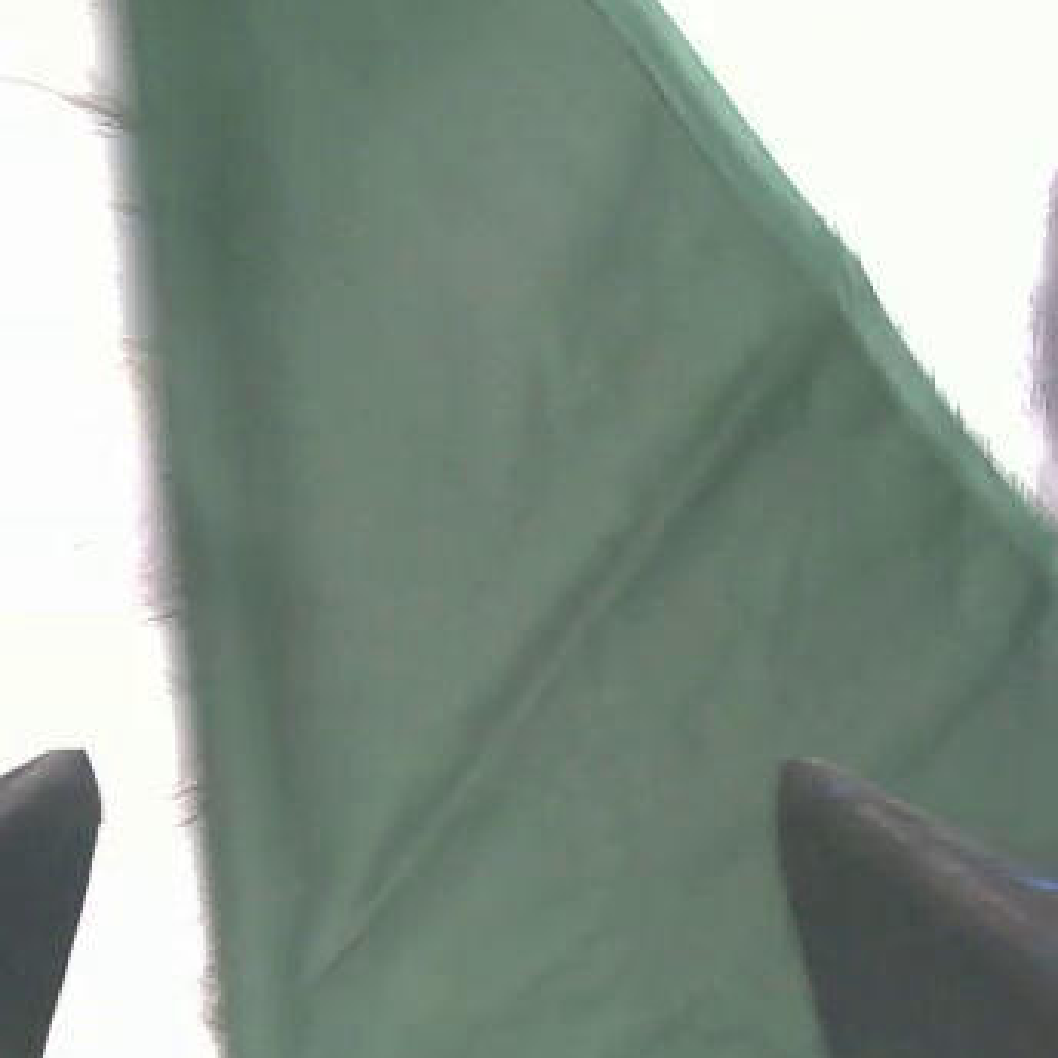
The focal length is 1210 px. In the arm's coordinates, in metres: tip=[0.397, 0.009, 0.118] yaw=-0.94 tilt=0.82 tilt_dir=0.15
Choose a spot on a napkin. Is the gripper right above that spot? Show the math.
Napkin: at (499, 819)
Going straight down, the gripper lands at: (216, 657)
Error right in the image ≈ 0.064 m
Error up in the image ≈ -0.042 m
Image right, in the arm's axes = (cos(yaw), sin(yaw)) = (cos(-0.94), sin(-0.94)) = (0.590, -0.808)
Image up, in the arm's axes = (-sin(yaw), cos(yaw)) = (0.808, 0.590)
Move = error right × image right + error up × image up = 0.064 × (0.590, -0.808) + (-0.042) × (0.808, 0.590) = (0.004, -0.076) m
New position = tip + move = (0.397, 0.009) + (0.004, -0.076) = (0.401, -0.067) m
Distance to move = √(0.004² + (-0.076)²) = 0.076 m
Lined up (within 0.02 m)? 0.076 ≥ 0.02, so no
